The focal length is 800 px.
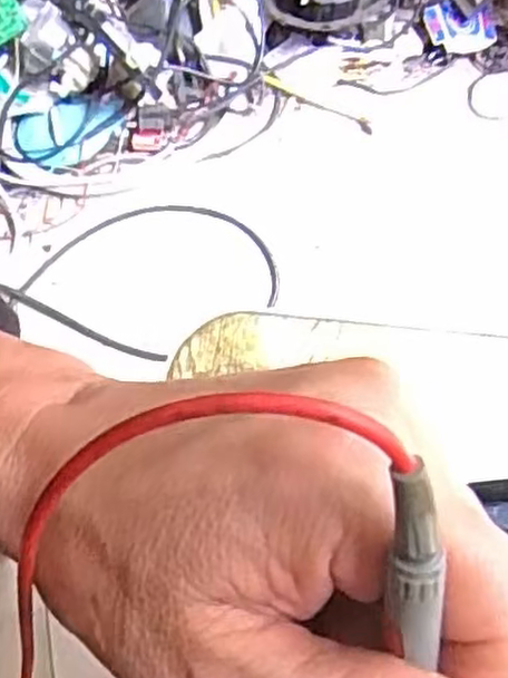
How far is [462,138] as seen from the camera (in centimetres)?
102.4

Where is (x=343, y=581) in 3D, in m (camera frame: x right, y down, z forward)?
(0.017, 0.046, 0.153)

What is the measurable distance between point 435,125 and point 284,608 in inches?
37.74

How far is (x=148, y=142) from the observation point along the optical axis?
982 millimetres

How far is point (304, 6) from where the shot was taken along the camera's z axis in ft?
3.245

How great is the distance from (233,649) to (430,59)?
102.2cm

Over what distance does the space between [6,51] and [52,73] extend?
58 mm

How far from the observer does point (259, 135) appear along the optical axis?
1009 mm

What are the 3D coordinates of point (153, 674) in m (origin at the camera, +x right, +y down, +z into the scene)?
(-0.020, 0.065, 0.155)

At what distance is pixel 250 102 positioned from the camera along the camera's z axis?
1.014 m

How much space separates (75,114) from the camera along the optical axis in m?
0.981

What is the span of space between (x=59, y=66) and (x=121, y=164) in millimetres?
135

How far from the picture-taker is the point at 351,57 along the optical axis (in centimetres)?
103.6

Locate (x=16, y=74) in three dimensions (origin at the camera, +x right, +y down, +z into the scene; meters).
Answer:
(-0.285, -0.317, 0.946)

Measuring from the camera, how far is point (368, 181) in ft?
3.308

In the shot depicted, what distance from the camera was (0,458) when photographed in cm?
18.3
